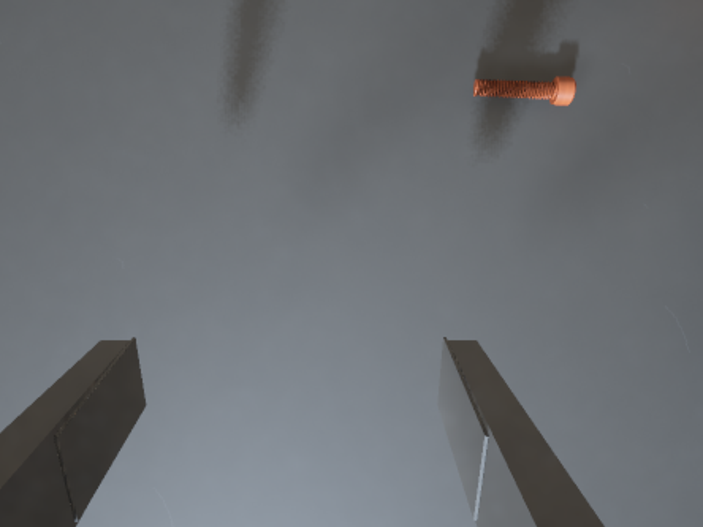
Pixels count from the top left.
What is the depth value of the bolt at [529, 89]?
14.3 cm

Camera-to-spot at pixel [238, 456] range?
15.1 cm

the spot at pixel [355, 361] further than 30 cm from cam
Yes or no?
No

